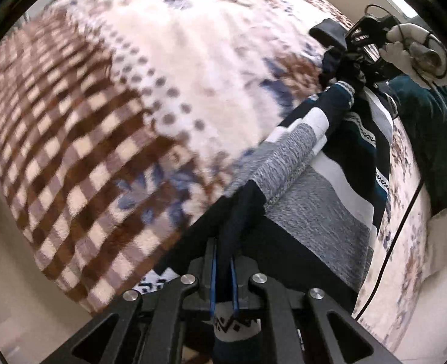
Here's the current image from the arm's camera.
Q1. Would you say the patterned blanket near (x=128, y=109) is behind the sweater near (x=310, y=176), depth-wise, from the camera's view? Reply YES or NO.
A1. NO.

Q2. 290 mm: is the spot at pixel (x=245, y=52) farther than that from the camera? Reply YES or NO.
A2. NO.

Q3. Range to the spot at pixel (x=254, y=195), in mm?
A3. I'd say 121 mm.

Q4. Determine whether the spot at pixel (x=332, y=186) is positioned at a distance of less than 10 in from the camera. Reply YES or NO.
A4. YES.

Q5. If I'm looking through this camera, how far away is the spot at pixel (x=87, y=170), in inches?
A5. It's 4.5 in away.

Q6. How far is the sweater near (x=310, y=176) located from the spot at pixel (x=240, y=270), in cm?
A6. Roughly 11.7 cm.

